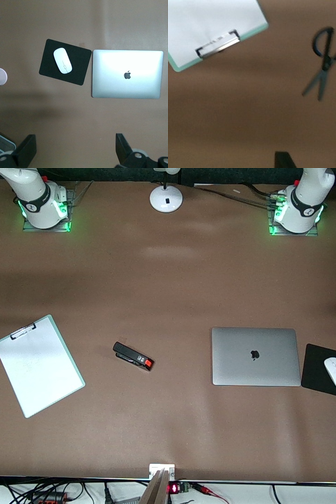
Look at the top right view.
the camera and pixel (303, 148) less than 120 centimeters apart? yes
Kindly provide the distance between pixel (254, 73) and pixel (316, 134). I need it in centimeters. approx 21.2 centimeters
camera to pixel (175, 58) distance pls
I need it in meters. Roughly 0.558 meters from the viewpoint.
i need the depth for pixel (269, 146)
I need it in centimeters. Depth: 66.8 centimeters.
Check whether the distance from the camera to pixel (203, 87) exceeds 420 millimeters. yes
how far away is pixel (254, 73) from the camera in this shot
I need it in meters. Somewhere near 0.588 meters.
